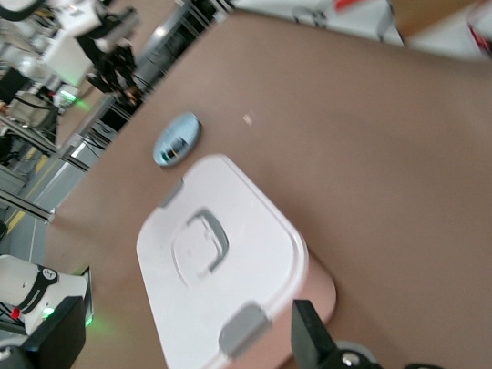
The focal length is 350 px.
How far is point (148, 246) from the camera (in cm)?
60.2
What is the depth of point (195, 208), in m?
0.57
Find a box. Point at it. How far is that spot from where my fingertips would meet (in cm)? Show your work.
Where the fingertips would meet: pixel (191, 306), depth: about 16.4 cm
Box: pixel (220, 268), depth: about 46.1 cm
Ahead = object depth - fingertip depth = 46.1 - 16.4 = 29.7 cm
Right of the fingertips: about 1.9 cm
Down from the fingertips: about 5.8 cm
Total distance = sqrt(ahead^2 + right^2 + down^2) = sqrt(29.7^2 + 1.9^2 + 5.8^2) = 30.3 cm
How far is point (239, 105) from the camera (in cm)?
95.2
